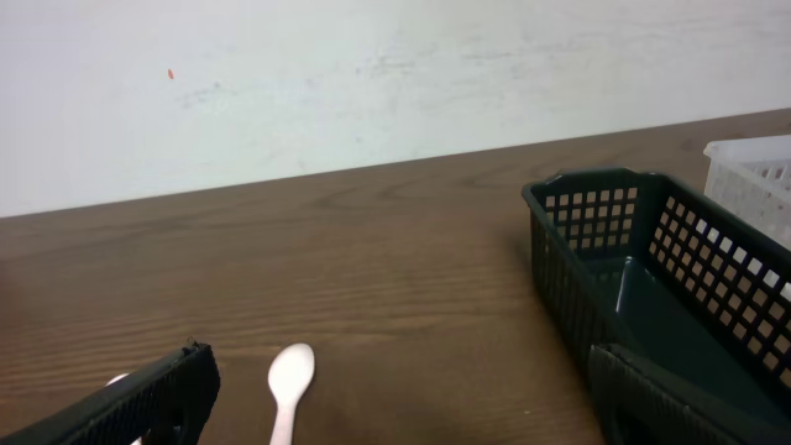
> The spoon seen at (291, 378) is fixed in place; which horizontal direction should the black basket seen at (581, 284) be shifted to reach it?
Left
> The direction from the spoon seen at (291, 378) to the black basket seen at (581, 284) in the image: down or up?
Up
> If the gripper moves 34 cm forward, will its fingertips overshoot the spoon seen at (291, 378)? Yes or no?
Yes
